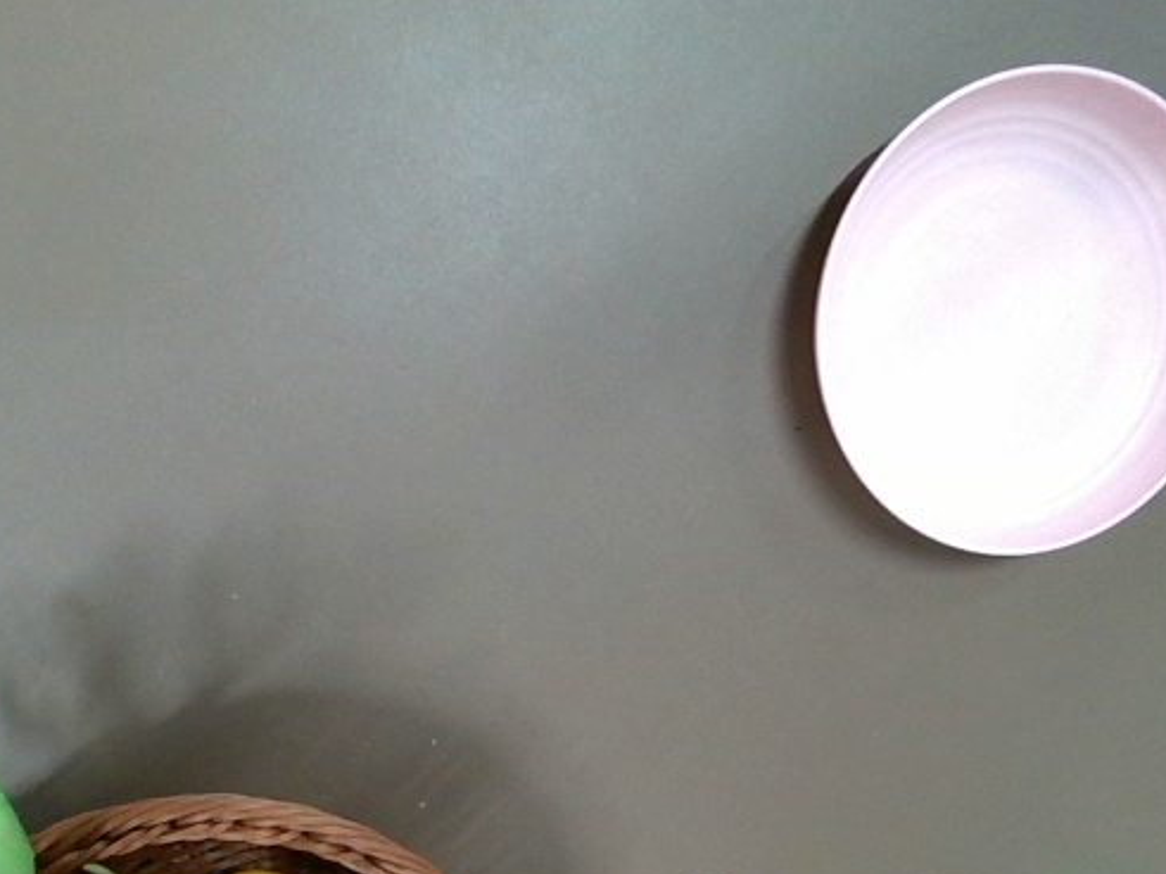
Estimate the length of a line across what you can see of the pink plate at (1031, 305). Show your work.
True size: about 19.9 cm
Opposite edges: (1021, 67), (1021, 554)
Apparent size = 554 - 67 = 487 px
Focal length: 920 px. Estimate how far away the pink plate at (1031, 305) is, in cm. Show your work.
Depth = focal length * true size / apparent size = 920 * 19.9 / 487 = 37.6 cm
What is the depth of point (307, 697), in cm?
38.7
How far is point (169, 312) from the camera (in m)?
0.351
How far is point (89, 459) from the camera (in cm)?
35.7
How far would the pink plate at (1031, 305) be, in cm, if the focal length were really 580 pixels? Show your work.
Depth = focal length * true size / apparent size = 580 * 19.9 / 487 = 23.7 cm
